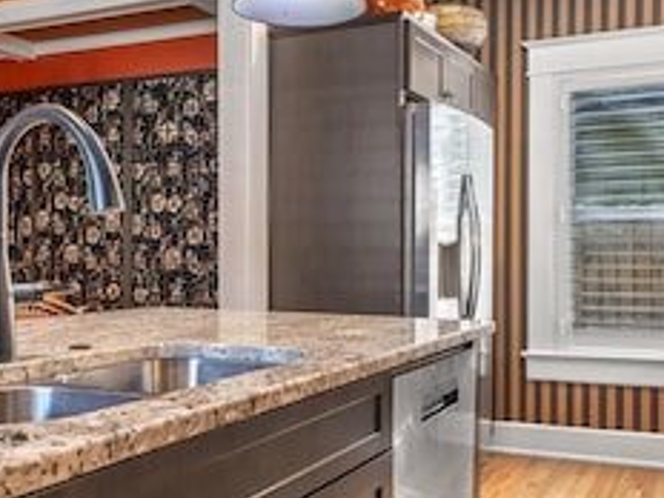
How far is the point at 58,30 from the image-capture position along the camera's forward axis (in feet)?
19.6

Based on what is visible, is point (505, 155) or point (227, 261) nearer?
point (227, 261)

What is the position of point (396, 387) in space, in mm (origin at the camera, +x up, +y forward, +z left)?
(-288, 1788, -135)

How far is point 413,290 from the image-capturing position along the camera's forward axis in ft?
12.3

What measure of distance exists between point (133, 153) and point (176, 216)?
57 cm

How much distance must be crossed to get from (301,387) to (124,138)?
503cm

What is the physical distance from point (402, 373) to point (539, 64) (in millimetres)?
3502

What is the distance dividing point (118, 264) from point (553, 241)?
9.75 ft

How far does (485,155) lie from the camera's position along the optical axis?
4.49m

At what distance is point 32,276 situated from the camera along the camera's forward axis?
638 centimetres

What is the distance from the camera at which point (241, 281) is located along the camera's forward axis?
402 cm

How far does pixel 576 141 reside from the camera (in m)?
4.87

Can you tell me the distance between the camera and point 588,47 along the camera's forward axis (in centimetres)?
480

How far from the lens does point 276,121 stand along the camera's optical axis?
13.4 ft

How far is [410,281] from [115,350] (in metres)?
2.13

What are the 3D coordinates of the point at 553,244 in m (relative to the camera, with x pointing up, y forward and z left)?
(0.02, 4.89, -1.26)

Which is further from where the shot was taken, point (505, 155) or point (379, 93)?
point (505, 155)

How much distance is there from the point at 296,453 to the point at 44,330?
0.99m

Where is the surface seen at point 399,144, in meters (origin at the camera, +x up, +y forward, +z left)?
(0.45, 3.75, -0.29)

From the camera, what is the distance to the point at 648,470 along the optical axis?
453 cm
